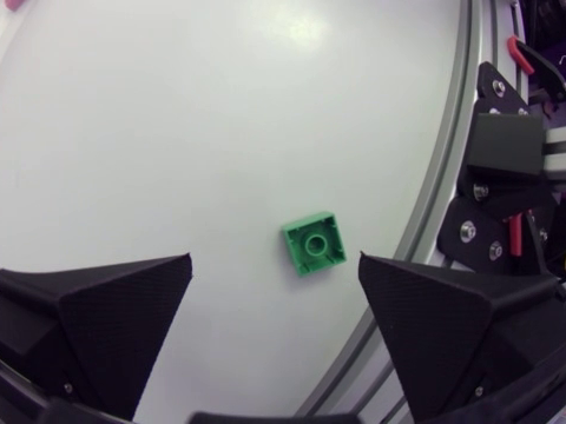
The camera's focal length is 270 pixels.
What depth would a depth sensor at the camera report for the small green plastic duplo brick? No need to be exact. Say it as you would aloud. seventeen centimetres
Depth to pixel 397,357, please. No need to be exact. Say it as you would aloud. eight centimetres
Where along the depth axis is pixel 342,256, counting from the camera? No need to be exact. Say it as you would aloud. seventeen centimetres
